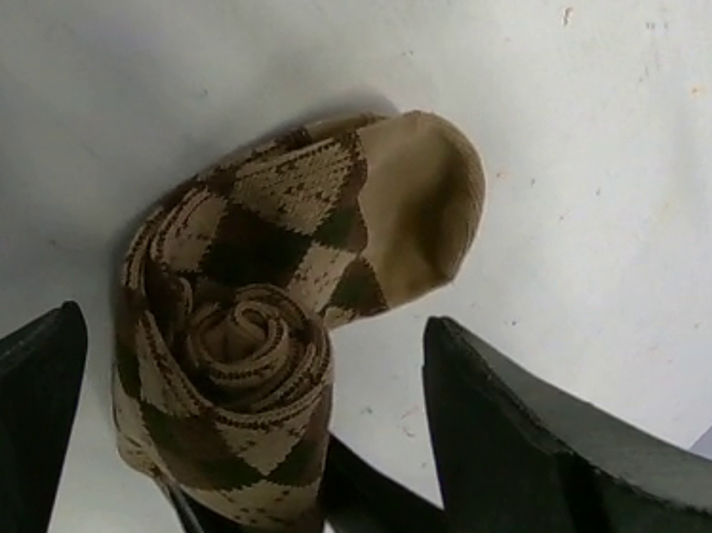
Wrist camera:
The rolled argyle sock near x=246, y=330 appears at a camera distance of one hundred seventy-one millimetres.
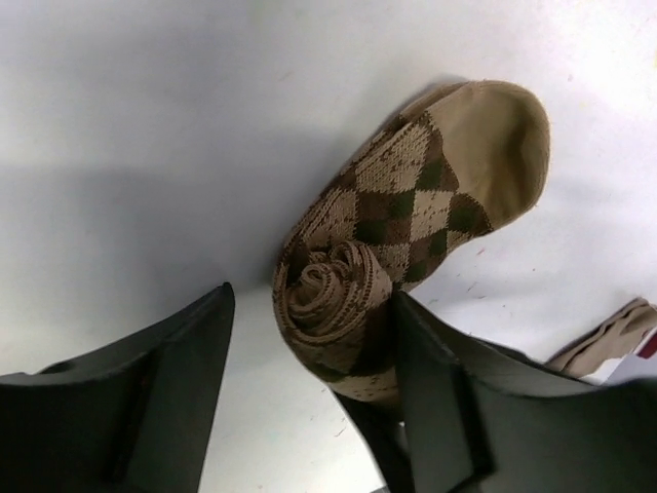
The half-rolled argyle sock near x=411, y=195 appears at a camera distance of one hundred fifty-five millimetres.
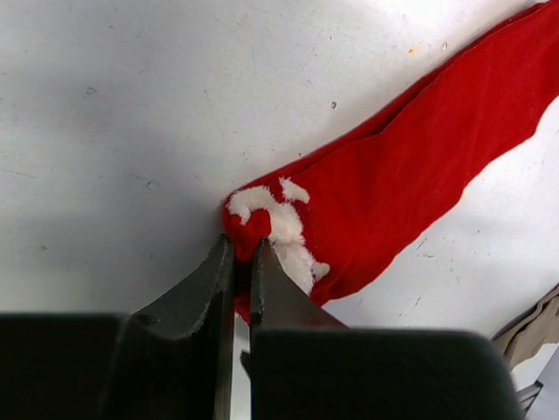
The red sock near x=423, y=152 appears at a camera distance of one hundred eighty-nine millimetres.
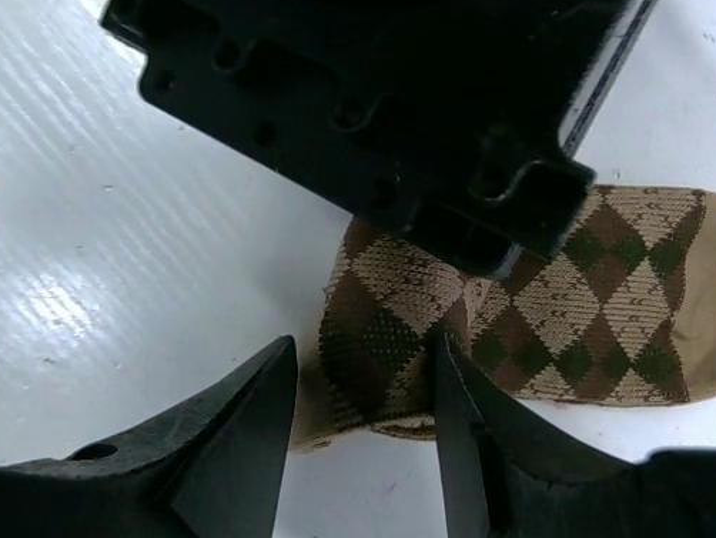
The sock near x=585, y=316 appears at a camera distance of one hundred eighty-seven millimetres.
